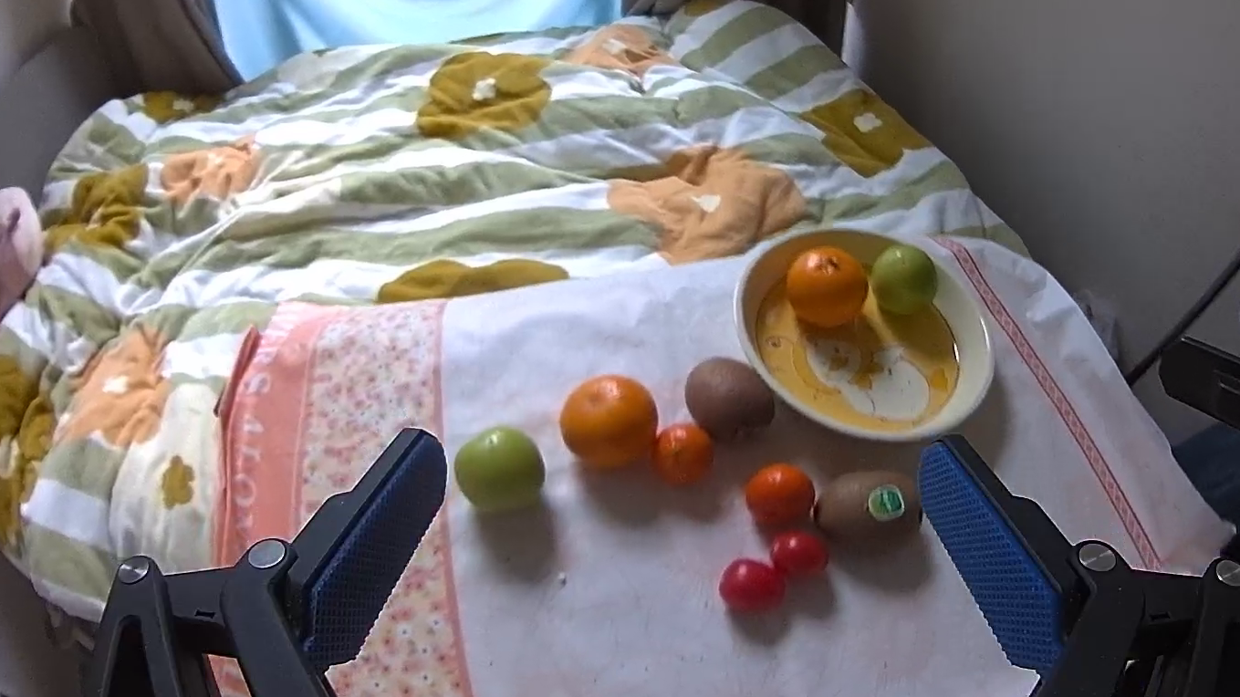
In the photo, is the plain kiwi @ (729, 398) right or left of the cream bowl @ (975, 357)? -> left
Is the plain kiwi @ (729, 398) narrow enough relative to a 3.6 cm gripper opening? -> no
From the plain kiwi @ (729, 398), is the green apple down or up in the frame? -> up
To get to the stickered kiwi @ (866, 504), does the plain kiwi @ (729, 398) need to travel up or down in the frame? -> down
What displacement of the stickered kiwi @ (866, 504), in camera-frame left/right, up/down and forward/back, would make it coincide with the cream bowl @ (975, 357)? I need it in cm. -> right: 11.6 cm; up: 6.8 cm; forward: 9.2 cm
